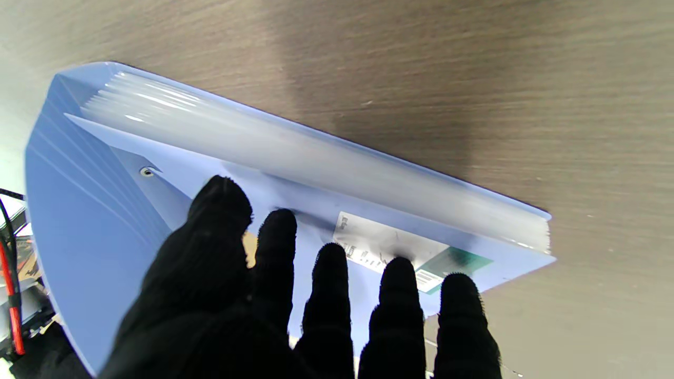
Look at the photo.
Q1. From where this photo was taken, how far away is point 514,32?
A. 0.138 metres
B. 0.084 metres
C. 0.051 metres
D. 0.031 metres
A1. B

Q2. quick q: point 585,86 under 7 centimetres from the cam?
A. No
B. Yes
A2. A

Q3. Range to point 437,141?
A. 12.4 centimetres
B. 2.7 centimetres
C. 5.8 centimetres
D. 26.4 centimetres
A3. A

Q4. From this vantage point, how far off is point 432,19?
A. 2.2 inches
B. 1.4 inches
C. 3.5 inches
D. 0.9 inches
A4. C

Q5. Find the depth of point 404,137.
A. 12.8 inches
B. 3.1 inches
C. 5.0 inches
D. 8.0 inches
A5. C

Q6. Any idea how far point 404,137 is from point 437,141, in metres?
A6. 0.014 metres.

